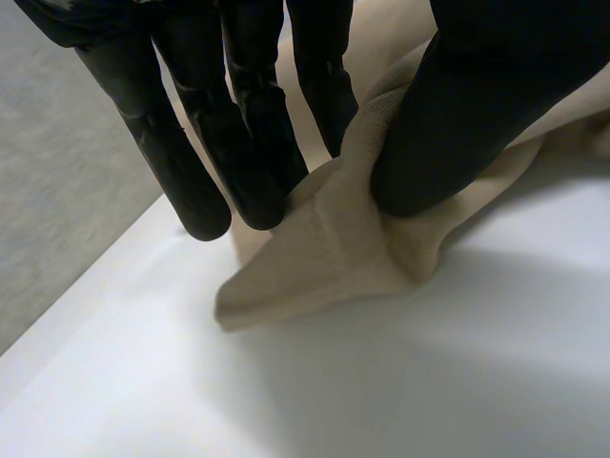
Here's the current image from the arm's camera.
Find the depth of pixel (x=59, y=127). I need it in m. 0.426
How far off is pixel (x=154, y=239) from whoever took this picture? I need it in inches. 14.2
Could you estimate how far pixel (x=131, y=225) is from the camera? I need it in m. 0.475
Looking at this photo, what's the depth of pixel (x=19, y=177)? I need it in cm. 40.3
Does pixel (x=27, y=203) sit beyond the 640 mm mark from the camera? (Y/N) N
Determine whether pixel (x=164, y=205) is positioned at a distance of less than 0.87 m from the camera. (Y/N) Y
